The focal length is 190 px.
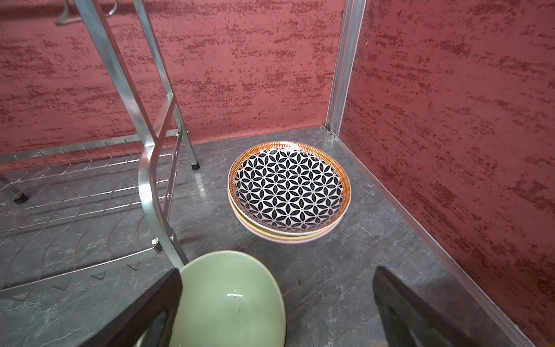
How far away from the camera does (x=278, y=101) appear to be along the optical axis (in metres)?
0.530

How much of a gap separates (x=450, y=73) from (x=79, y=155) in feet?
2.540

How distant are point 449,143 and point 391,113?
4.91 inches

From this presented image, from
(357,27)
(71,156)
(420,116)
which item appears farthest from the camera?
(71,156)

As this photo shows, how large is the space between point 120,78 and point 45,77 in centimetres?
38.1

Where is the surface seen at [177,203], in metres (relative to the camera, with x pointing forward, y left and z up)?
(0.359, 0.177, -0.059)

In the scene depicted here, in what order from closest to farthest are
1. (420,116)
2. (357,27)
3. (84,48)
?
(420,116) → (84,48) → (357,27)

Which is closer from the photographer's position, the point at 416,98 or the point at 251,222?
the point at 251,222

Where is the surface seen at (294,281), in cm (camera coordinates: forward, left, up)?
(25.8, -2.7, -13.9)

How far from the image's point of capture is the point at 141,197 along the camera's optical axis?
7.14 inches

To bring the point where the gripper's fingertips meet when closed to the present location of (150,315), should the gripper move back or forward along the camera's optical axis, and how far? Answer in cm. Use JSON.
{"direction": "back", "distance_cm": 2.1}

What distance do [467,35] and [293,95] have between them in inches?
13.41

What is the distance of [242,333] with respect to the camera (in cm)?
19.4

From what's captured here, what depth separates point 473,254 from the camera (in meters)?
0.296

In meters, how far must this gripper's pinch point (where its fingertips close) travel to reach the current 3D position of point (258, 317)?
0.134

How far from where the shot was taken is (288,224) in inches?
11.58

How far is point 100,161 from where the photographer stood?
454mm

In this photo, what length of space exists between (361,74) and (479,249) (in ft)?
1.255

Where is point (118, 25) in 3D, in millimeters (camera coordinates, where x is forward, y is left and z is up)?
(361, 288, 248)

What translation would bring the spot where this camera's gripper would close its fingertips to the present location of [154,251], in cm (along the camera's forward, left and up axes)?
(10.4, 12.1, -2.8)

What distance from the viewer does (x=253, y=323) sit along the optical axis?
19.6 cm

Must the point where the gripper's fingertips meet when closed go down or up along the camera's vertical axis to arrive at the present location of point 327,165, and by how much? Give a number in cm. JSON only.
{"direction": "up", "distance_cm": 5.7}

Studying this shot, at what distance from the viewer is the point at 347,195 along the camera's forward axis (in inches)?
12.12

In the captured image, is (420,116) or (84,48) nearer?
(420,116)

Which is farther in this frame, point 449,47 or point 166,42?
point 166,42

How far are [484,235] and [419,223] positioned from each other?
104mm

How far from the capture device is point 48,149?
34.2 centimetres
